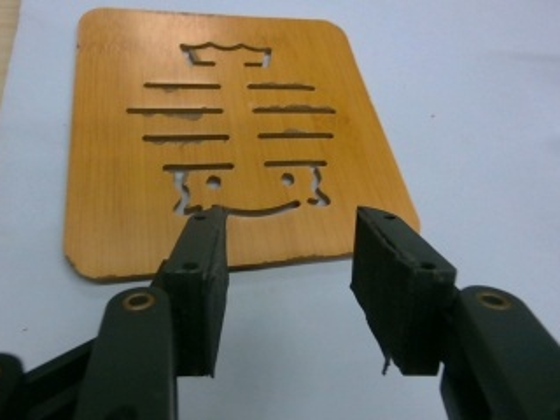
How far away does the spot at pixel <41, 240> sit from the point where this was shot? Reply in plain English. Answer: It's about 12.9 centimeters away.
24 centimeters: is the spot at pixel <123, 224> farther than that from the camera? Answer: No
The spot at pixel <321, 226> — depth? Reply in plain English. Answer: The camera is 15.5 centimeters from the spot at pixel <321, 226>.
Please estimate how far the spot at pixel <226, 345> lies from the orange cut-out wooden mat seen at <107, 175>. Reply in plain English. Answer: The distance is about 7.8 centimeters.
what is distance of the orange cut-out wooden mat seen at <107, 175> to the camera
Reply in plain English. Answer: Maybe 14.3 centimeters.
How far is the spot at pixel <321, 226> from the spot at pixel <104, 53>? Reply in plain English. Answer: Looks like 12.8 centimeters.
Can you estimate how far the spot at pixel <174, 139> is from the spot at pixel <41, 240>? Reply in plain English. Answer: Best guess: 6.4 centimeters.
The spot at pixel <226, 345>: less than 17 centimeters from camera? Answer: Yes
